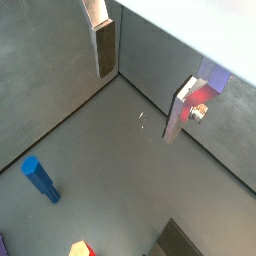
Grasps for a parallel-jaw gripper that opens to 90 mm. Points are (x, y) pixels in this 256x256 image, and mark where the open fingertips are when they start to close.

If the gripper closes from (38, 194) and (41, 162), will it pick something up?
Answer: Yes

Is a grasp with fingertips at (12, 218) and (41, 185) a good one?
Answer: No

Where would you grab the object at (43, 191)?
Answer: [[26, 192], [51, 163]]

